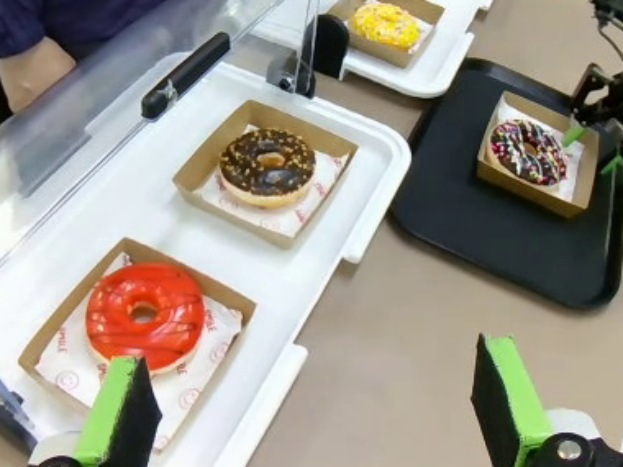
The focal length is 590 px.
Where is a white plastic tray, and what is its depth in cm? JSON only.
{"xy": [128, 199], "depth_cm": 55.2}
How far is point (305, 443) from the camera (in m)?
0.42
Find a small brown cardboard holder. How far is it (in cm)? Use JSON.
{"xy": [489, 172], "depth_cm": 60.6}
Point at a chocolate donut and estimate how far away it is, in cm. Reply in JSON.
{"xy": [268, 166], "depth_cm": 57.1}
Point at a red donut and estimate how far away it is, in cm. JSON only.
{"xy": [146, 305], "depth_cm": 45.2}
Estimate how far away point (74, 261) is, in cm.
49.9
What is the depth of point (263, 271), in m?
0.51
